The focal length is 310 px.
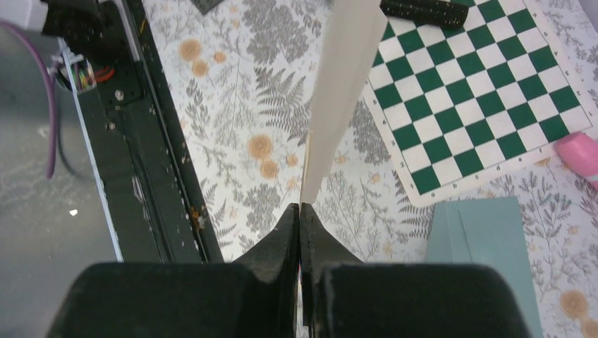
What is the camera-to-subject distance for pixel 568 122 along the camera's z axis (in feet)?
1.57

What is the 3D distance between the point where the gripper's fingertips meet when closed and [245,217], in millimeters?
349

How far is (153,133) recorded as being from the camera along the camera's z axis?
508mm

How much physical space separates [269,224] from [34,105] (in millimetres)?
463

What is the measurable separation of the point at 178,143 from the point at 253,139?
0.440 ft

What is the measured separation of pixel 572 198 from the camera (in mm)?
463

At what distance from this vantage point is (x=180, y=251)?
1.572ft

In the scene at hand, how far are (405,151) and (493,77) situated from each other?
0.19m

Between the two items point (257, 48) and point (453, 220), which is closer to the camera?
point (453, 220)

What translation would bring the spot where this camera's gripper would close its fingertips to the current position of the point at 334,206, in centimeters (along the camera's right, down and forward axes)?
(5.2, 3.5, 32.9)

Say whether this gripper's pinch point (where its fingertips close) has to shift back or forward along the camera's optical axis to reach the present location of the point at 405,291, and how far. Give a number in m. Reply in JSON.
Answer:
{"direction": "back", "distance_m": 0.118}

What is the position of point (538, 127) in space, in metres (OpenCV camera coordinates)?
(0.376, -0.071, 0.479)

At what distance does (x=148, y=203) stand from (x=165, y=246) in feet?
0.25

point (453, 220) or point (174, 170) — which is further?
point (174, 170)

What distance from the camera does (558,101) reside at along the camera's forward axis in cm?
48.4

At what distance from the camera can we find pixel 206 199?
0.49m

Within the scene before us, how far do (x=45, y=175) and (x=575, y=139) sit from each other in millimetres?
832

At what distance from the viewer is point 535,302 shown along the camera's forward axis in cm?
44.5

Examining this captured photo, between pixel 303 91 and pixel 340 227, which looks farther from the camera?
pixel 303 91

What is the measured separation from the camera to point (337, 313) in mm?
31

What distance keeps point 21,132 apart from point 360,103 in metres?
0.58

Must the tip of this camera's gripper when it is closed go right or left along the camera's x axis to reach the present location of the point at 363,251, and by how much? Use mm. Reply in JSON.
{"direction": "right", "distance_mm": 95}

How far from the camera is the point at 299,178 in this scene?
1.600ft

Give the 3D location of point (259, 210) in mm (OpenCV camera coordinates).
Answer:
(-68, 61, 484)

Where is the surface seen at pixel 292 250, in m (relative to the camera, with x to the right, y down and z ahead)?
(-0.003, 0.023, 0.088)
